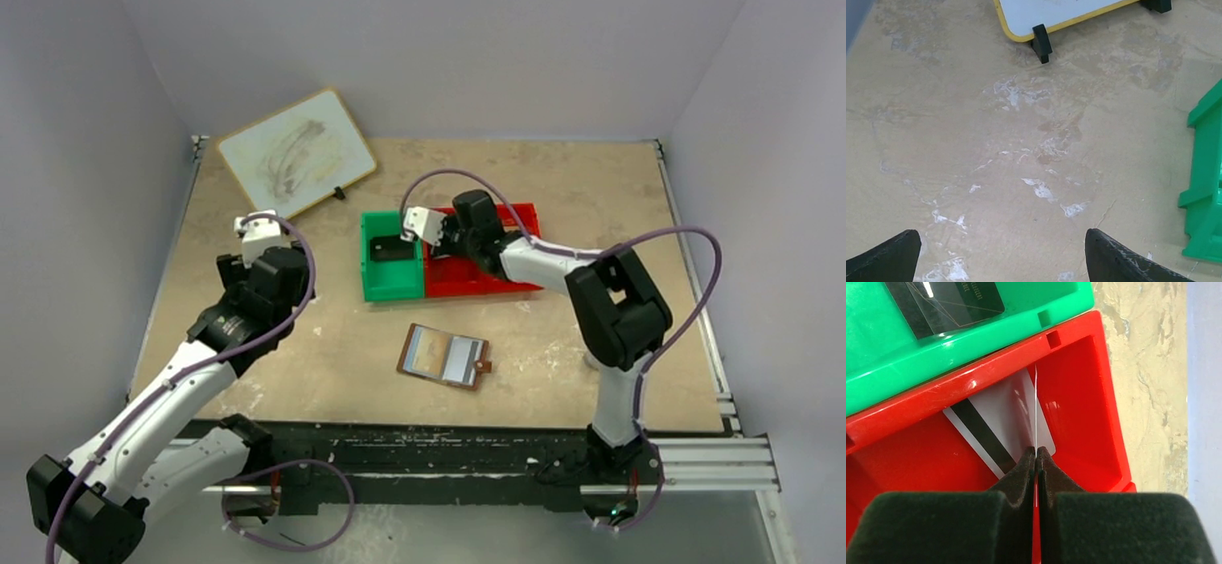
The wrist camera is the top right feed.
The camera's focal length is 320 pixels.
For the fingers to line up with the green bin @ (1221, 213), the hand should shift 6.6 inches right.
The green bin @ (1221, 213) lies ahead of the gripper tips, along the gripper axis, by 2.6 inches.
